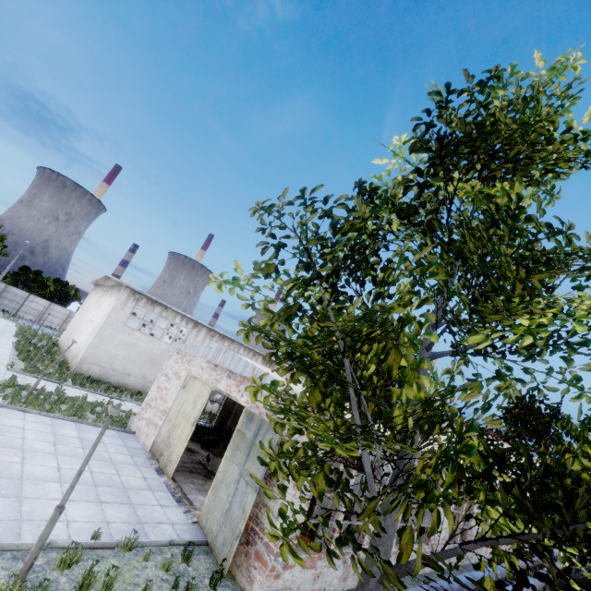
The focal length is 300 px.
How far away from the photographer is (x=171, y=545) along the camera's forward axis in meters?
8.38

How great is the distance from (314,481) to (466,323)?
286 cm

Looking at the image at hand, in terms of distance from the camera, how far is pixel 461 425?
8.74 ft

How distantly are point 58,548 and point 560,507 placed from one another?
9.52 metres

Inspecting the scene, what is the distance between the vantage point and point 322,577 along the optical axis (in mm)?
9047

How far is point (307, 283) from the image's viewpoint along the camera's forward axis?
87.7 inches

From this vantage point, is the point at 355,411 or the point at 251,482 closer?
the point at 355,411

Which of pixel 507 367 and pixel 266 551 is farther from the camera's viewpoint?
pixel 266 551

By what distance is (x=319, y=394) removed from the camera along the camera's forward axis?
2980mm

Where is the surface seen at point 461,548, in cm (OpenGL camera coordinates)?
(188, -287, -336)

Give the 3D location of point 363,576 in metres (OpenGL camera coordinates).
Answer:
(0.83, -3.45, -3.62)

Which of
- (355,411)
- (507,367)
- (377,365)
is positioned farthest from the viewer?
(507,367)

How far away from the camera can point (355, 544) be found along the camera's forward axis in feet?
9.45

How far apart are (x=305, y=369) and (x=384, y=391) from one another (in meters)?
3.27

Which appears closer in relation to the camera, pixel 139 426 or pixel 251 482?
pixel 251 482

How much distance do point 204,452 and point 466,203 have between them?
18.9m

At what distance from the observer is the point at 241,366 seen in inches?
484

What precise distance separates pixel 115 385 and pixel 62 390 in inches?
331

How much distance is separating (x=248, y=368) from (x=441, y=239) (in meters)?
9.59

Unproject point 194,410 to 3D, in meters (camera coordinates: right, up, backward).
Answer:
(-4.58, -5.21, -13.38)

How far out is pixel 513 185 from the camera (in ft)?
15.1

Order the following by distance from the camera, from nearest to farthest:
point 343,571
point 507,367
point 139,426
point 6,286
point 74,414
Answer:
point 507,367 → point 343,571 → point 74,414 → point 139,426 → point 6,286

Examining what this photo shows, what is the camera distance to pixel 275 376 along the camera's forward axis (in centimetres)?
1164
